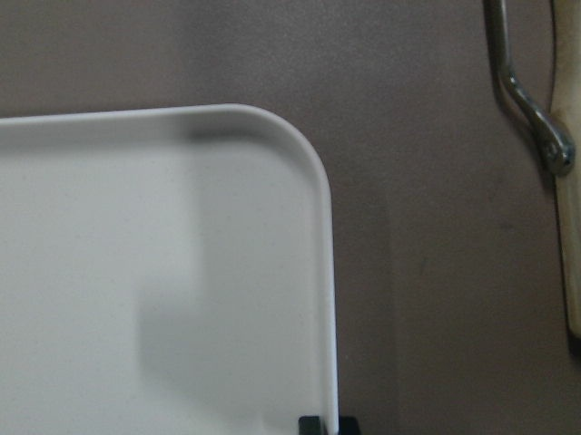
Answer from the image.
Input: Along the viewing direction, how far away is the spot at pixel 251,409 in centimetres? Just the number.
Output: 15.6
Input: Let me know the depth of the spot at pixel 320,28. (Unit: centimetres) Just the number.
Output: 15.7
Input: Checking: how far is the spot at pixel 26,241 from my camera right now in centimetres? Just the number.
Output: 16.3
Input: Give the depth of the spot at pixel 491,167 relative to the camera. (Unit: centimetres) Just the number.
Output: 15.2
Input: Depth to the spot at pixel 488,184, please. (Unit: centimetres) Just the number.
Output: 15.2
